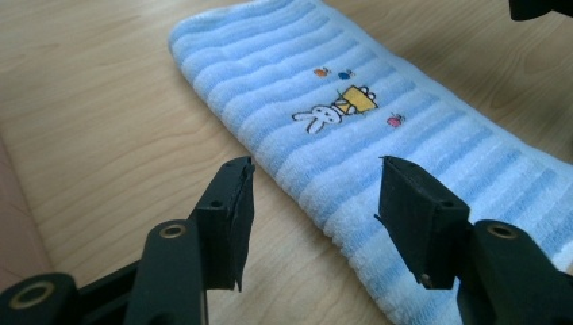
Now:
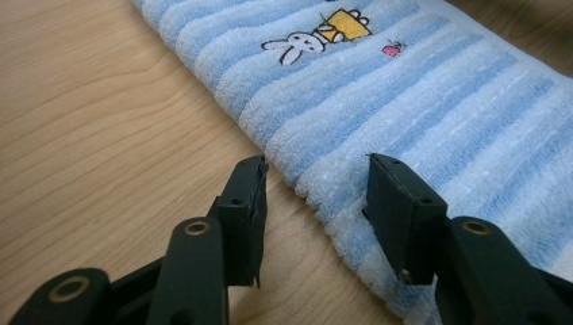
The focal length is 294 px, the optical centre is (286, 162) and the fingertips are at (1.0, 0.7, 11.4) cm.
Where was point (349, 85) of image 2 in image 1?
[362, 151]
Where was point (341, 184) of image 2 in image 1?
[358, 226]
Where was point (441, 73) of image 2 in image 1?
[433, 144]
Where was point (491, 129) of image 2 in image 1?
[474, 189]
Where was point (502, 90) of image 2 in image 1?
[481, 157]
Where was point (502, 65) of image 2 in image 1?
[481, 137]
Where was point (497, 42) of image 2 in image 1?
[477, 117]
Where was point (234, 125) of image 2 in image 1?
[270, 180]
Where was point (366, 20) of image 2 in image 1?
[373, 95]
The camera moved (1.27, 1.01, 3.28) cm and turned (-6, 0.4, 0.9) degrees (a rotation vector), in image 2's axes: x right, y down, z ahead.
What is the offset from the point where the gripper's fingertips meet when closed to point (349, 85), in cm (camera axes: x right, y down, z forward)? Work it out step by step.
In image 1: (362, 151)
Lens distortion: small
With the camera's turn undone = (362, 151) rotated by (6, -0.4, -0.9) degrees = (360, 119)
Disparity in y = 119 - 85 = 34 px
Pixels from centre = 119 - 162 = -43 px
Depth = (focal length * move down - pixels from centre * move ahead) / disparity = (294 * 1.01 - (-43) * 3.28) / 34 = (296.94 - (-141.04)) / 34 = 437.98 / 34 = 12.9 cm
Right of the camera = (x - centre x) * depth / focal length = (349 - 286) * 12.9 / 294 = 2.8 cm
Down from the camera = (y - centre y) * depth / focal length = (85 - 162) * 12.9 / 294 = -3.4 cm
Offset = (right, down, depth) - fingertips = (2.8, -3.4, 12.9) - (1.0, 0.7, 11.4) = (1.8, -4.1, 1.5) cm
Between the fingers? no
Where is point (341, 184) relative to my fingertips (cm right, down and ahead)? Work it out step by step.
In image 1: (358, 226)
Lens distortion: small
With the camera's turn undone = (358, 226) rotated by (6, -0.4, -0.9) degrees = (355, 193)
Disparity in x = 355 - 341 = 14 px
Pixels from centre = 355 - 286 = 69 px
Depth = (focal length * move right - pixels from centre * move ahead) / disparity = (294 * 1.27 - 69 * 3.28) / 14 = (373.38 - 226.32) / 14 = 147.06 / 14 = 10.5 cm
Right of the camera = (x - centre x) * depth / focal length = (341 - 286) * 10.5 / 294 = 2.0 cm
Down from the camera = (y - centre y) * depth / focal length = (184 - 162) * 10.5 / 294 = 0.8 cm
Offset = (right, down, depth) - fingertips = (2.0, 0.8, 10.5) - (1.0, 0.7, 11.4) = (1.0, 0.1, -0.9) cm
Between the fingers? yes
